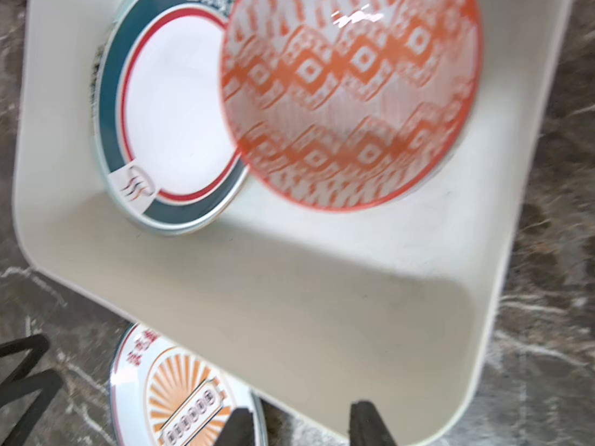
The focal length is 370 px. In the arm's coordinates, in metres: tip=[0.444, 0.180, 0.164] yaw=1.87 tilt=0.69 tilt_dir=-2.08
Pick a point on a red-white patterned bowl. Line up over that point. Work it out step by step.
Red-white patterned bowl: pixel (351, 57)
Going straight down, the gripper lands at: (418, 304)
Gap right in the picture ≈ -0.021 m
Gap up in the picture ≈ 0.128 m
Picture right, in the arm's axes = (cos(yaw), sin(yaw)) = (cos(1.87), sin(1.87)) = (-0.295, 0.956)
Picture up, in the arm's axes = (-sin(yaw), cos(yaw)) = (-0.956, -0.295)
Move = gap right × picture right + gap up × picture up = -0.021 × (-0.295, 0.956) + 0.128 × (-0.956, -0.295) = (-0.116, -0.058) m
Target = tip + move = (0.444, 0.180) + (-0.116, -0.058) = (0.328, 0.122) m
Distance to move = √((-0.116)² + (-0.058)²) = 0.130 m
Already lined up (within 0.02 m)? 0.130 ≥ 0.02, so no
